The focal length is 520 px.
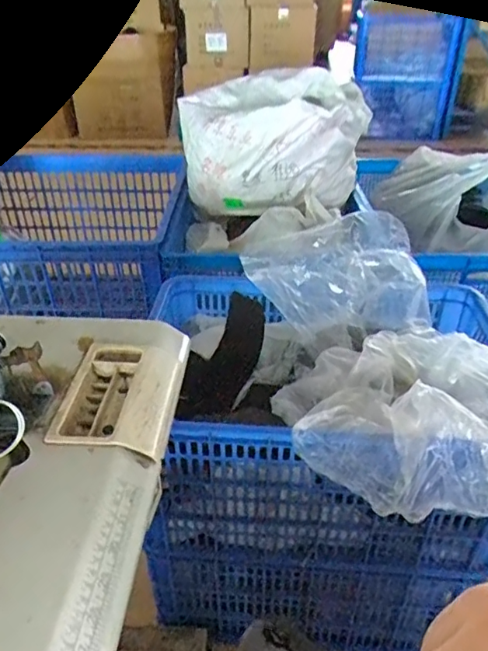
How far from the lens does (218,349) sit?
97.7cm

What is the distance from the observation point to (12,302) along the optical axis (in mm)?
1432

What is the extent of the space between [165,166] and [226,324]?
110.7 cm

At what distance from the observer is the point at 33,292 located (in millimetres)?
1422

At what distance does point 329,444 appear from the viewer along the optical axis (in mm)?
662

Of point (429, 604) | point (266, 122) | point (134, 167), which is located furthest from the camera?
point (134, 167)

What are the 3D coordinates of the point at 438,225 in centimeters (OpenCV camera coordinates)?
(62.6, -32.1, 167.6)

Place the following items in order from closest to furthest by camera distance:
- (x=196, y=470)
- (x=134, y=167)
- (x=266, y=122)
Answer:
(x=196, y=470) → (x=266, y=122) → (x=134, y=167)

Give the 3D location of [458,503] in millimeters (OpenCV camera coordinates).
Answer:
(259, 215, 632)

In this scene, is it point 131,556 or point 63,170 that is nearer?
point 131,556

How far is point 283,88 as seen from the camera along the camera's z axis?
1472mm

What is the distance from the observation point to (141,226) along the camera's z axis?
6.600ft

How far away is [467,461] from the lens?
0.637m

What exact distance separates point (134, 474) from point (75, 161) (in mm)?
1778

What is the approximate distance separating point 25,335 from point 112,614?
35.7cm

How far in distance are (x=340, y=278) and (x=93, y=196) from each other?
1.392 m

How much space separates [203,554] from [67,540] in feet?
1.740

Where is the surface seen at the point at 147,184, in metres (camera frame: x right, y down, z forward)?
(-0.363, -0.529, 1.956)

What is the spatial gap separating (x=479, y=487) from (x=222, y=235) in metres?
1.025

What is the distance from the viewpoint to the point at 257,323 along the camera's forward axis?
39.47 inches

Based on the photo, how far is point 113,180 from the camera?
1.980m

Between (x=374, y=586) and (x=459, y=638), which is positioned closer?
(x=459, y=638)

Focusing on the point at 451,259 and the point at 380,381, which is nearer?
the point at 380,381
